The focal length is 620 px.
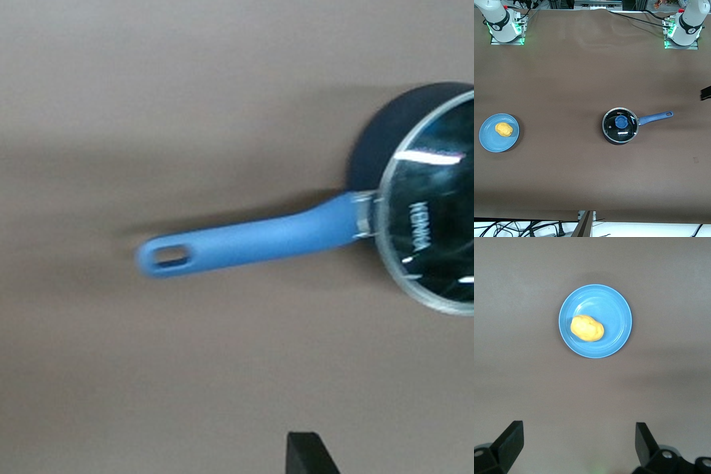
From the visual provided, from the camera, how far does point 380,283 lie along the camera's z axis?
57.3cm

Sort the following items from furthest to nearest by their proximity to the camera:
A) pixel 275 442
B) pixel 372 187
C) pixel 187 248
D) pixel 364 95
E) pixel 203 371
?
1. pixel 275 442
2. pixel 203 371
3. pixel 364 95
4. pixel 372 187
5. pixel 187 248

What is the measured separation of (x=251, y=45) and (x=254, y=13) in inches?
0.95

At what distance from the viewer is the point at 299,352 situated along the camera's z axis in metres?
0.577

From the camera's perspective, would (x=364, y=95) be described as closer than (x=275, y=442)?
Yes

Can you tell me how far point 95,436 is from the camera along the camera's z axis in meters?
0.563

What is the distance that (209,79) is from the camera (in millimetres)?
485

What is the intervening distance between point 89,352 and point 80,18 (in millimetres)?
281

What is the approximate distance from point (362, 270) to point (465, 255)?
10.6 cm

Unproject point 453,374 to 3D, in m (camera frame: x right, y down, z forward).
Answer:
(0.199, 0.127, 0.618)

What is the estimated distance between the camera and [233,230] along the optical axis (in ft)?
1.416

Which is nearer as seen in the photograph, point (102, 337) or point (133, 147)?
point (133, 147)

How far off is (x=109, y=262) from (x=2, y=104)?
6.14 inches

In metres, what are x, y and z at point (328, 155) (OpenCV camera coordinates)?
(0.073, -0.068, 0.525)

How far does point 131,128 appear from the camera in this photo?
0.484 meters

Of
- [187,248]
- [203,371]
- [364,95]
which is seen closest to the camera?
[187,248]

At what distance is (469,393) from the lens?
62.8 cm

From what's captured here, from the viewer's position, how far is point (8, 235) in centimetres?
48.9

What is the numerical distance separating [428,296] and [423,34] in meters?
0.207

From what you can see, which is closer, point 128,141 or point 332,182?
point 128,141

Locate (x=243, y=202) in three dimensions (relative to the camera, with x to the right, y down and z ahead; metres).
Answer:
(0.004, -0.030, 0.523)

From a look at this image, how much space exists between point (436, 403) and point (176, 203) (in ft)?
1.051

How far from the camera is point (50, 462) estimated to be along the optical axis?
562mm
